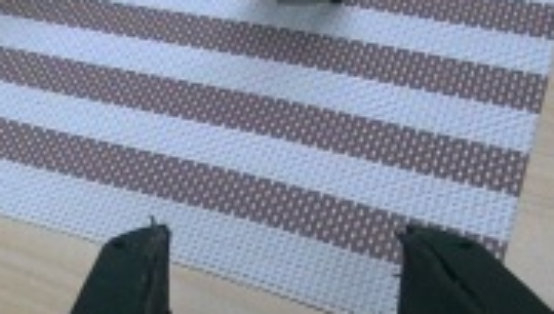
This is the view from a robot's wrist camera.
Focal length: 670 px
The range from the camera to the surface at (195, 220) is 14.9 centimeters.
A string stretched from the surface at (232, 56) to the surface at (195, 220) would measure 4.8 centimeters.
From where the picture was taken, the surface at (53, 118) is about 17.0 centimeters away.
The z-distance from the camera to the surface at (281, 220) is 14.7 centimeters.
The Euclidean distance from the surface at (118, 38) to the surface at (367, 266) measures 9.5 centimeters.
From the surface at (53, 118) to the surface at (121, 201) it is 3.4 centimeters.
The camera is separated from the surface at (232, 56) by 17.6 centimeters.
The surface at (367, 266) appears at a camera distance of 13.9 centimeters.
